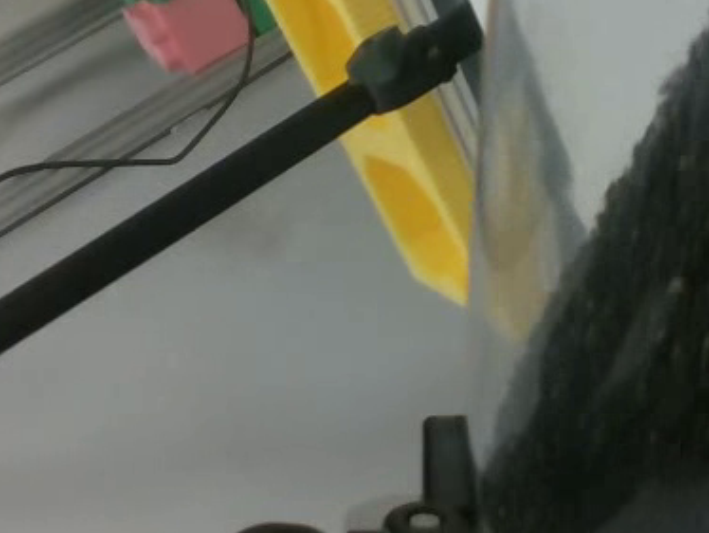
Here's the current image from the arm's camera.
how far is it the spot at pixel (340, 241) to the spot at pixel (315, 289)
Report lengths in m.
Roughly 0.110 meters.
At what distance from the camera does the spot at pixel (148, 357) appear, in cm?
I'd estimate 150.3 centimeters.
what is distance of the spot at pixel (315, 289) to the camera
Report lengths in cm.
About 145.9 centimeters from the camera.
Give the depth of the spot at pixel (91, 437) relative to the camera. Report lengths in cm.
Close to 139.5 centimeters.
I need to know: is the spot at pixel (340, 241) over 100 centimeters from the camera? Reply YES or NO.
YES
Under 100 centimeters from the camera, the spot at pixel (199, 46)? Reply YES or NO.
NO
